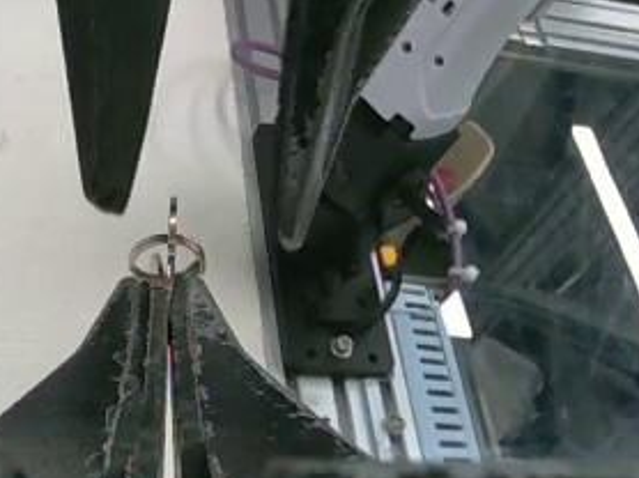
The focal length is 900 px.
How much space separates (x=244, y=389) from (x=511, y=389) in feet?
1.737

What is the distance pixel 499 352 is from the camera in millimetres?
619

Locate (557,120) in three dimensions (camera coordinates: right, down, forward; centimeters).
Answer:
(19.7, -10.1, 79.6)

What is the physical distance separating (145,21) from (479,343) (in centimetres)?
49.3

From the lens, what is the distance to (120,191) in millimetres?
157

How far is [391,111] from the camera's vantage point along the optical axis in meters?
0.479

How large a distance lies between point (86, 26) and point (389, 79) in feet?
1.135

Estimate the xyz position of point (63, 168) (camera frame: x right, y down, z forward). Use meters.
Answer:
(-0.169, -0.046, 0.577)

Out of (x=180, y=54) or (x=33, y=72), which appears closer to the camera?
(x=33, y=72)

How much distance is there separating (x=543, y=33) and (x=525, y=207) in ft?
0.759

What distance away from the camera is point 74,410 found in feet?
0.286

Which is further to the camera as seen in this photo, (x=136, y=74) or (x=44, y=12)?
(x=44, y=12)

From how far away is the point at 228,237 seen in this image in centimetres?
59.4

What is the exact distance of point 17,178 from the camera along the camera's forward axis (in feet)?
1.833

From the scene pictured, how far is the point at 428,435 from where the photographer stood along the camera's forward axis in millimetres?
560

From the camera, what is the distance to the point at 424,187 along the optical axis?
52.1 centimetres

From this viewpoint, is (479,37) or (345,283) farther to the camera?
(345,283)
